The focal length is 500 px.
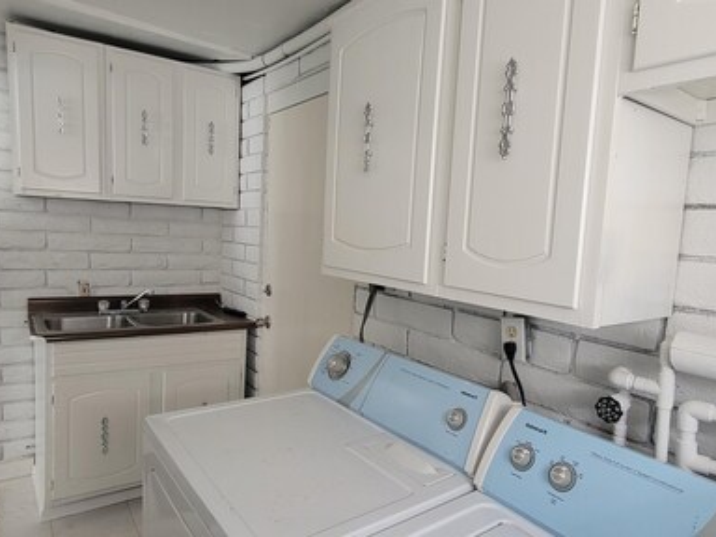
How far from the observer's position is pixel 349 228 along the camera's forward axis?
57.7 inches

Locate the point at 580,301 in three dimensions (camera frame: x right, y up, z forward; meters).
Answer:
(0.41, -0.06, 0.88)

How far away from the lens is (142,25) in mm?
2316

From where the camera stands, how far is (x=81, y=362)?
2239 millimetres

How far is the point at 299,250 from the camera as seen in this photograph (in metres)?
2.38

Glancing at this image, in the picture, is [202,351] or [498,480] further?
[202,351]

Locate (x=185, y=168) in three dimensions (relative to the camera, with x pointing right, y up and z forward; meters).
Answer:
(-0.91, 0.53, 2.71)

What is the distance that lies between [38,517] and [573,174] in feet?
8.69

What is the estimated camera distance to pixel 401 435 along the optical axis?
1315mm

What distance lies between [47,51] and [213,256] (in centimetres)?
130

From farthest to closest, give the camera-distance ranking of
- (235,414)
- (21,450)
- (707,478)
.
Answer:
(21,450) > (235,414) > (707,478)

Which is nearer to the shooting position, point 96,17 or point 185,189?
point 96,17

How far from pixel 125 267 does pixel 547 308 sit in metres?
2.54

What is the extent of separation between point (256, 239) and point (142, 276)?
752 millimetres

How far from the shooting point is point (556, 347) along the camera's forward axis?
1272 millimetres

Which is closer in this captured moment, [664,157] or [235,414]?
[664,157]

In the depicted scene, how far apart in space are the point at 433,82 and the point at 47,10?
196 centimetres

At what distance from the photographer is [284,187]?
2455mm

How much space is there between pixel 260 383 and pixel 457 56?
6.59 feet

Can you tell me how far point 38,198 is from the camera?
8.60ft

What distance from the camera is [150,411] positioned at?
7.99ft

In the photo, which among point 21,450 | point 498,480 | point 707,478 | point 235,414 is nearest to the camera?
point 707,478

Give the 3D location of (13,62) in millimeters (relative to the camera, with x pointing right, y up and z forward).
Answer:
(-1493, 901, 2283)
